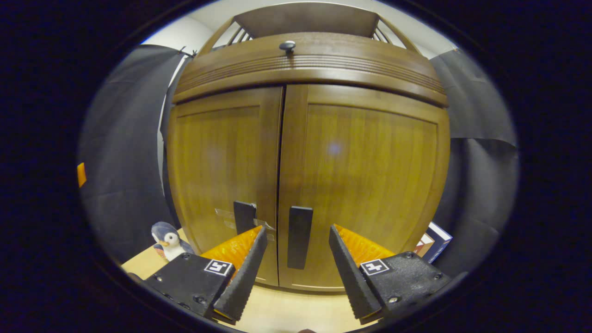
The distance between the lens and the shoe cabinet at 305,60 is 156 millimetres.
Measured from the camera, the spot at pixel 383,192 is 186 millimetres away.
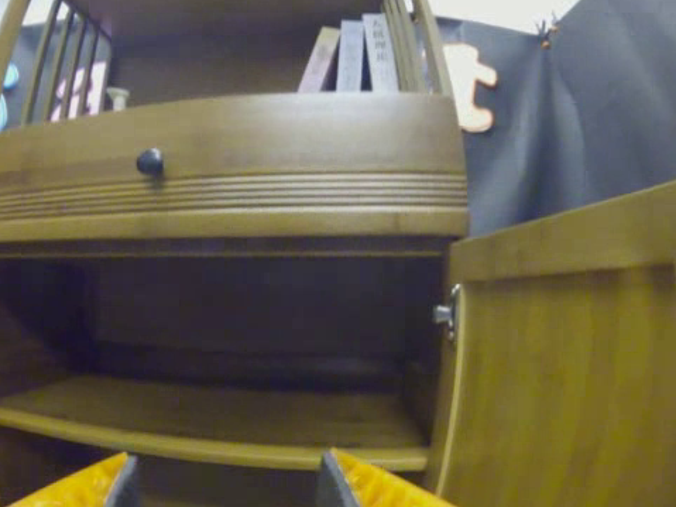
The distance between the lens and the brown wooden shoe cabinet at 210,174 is 382 millimetres.
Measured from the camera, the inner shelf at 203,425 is 439 millimetres away.
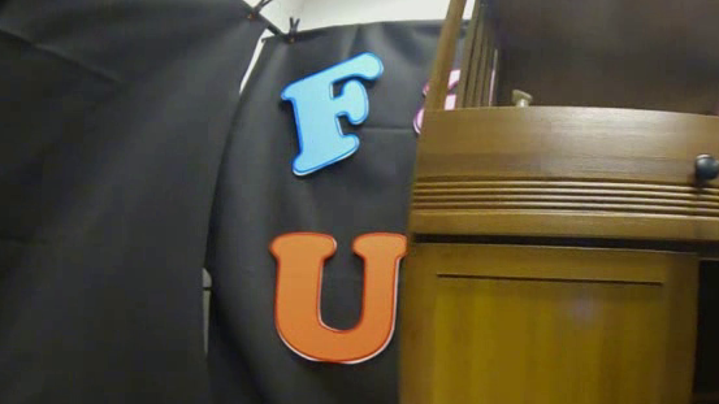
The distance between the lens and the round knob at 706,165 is 255 millimetres.
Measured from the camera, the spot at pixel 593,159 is 316 millimetres away.
